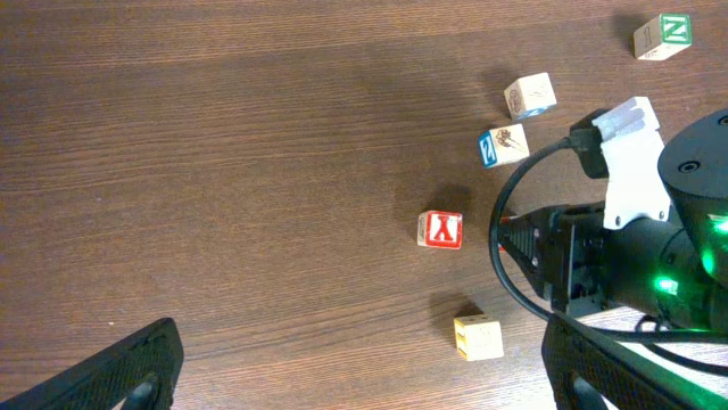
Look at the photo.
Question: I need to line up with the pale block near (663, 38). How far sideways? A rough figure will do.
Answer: In the left-right direction, the pale block near (663, 38) is displaced from the claw by 28 centimetres right.

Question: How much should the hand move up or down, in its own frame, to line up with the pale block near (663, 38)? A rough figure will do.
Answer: The up/down offset of the pale block near (663, 38) from the tool axis, in the tool frame, is 6 centimetres up.

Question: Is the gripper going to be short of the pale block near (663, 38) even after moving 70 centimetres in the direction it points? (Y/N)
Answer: N

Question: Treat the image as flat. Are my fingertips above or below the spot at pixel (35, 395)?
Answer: In the image, the fingertips are above the spot at pixel (35, 395).

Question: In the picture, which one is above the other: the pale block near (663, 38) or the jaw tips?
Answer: The pale block near (663, 38) appears above the jaw tips in the picture.

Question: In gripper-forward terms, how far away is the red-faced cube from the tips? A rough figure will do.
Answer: The forward distance from the fingertips along the gripper's pointing direction to the red-faced cube is 20 centimetres.

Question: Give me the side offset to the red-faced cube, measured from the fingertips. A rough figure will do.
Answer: The TCP must translate sideways to align with the red-faced cube, by 6 centimetres right.

